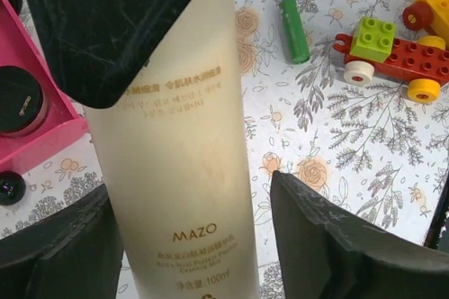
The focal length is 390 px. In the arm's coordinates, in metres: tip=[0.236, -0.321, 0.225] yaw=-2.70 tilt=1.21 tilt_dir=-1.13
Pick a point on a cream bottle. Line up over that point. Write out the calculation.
Cream bottle: pixel (169, 133)
Spot straight below the gripper: (204, 181)
Gap right in the image ≈ -0.007 m
Gap up in the image ≈ -0.002 m
Image right, in the arm's axes = (cos(yaw), sin(yaw)) = (cos(-2.70), sin(-2.70)) = (-0.904, -0.427)
Image up, in the arm's axes = (-sin(yaw), cos(yaw)) = (0.427, -0.904)
Move = gap right * image right + gap up * image up = -0.007 * (-0.904, -0.427) + (-0.002) * (0.427, -0.904) = (0.005, 0.005) m
Goal = tip + move = (0.236, -0.321) + (0.005, 0.005) = (0.241, -0.316) m
Distance to move = sqrt(0.005^2 + 0.005^2) = 0.007 m
Lined up before moving (within 0.02 m)? 0.007 < 0.02, so yes
